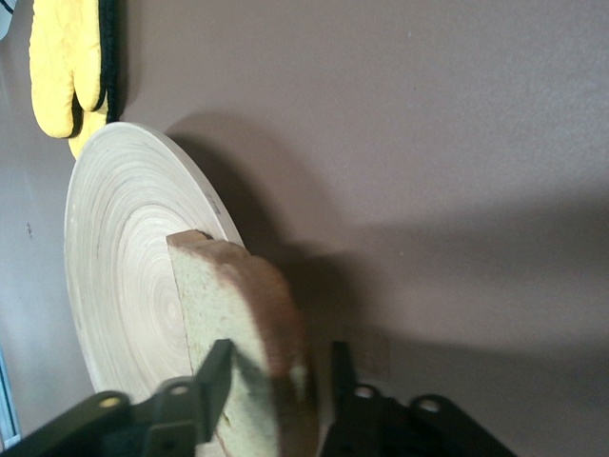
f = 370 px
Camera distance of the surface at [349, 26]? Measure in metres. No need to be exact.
0.17
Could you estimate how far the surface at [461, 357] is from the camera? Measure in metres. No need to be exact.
0.16
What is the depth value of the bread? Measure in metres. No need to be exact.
0.15
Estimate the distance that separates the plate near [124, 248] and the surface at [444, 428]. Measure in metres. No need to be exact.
0.31
